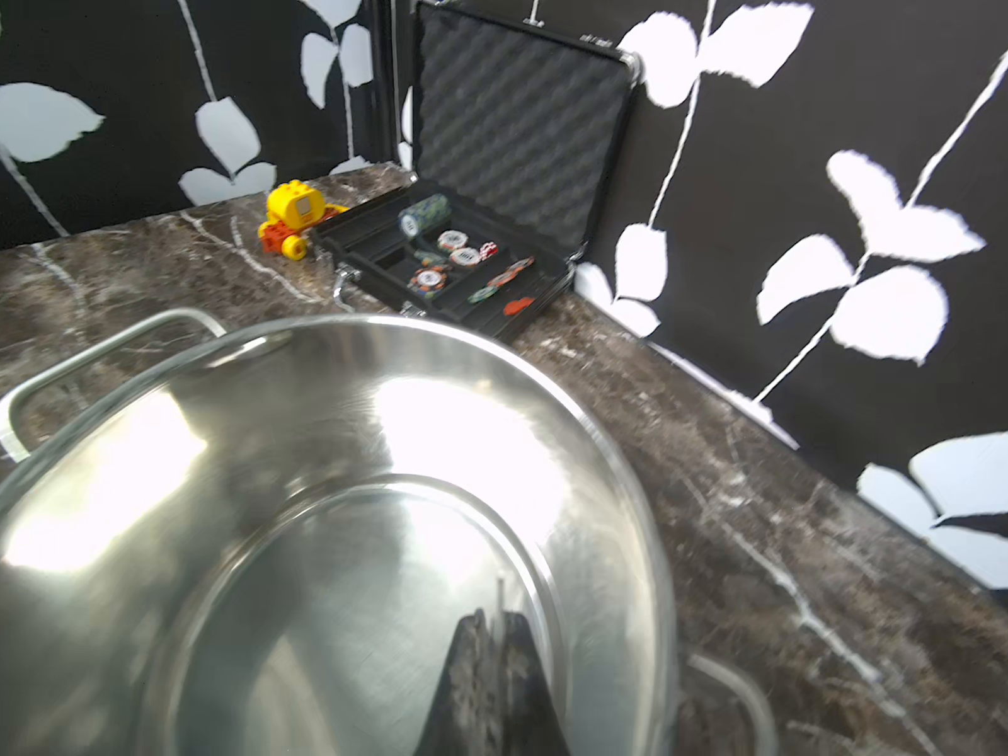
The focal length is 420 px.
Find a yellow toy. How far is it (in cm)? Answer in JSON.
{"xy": [297, 208], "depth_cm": 53.4}
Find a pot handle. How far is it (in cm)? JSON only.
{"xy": [83, 360], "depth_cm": 20.1}
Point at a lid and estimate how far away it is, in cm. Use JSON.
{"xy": [520, 96], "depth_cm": 50.0}
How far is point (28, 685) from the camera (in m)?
0.166
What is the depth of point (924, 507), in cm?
39.9
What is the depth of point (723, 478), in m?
0.408
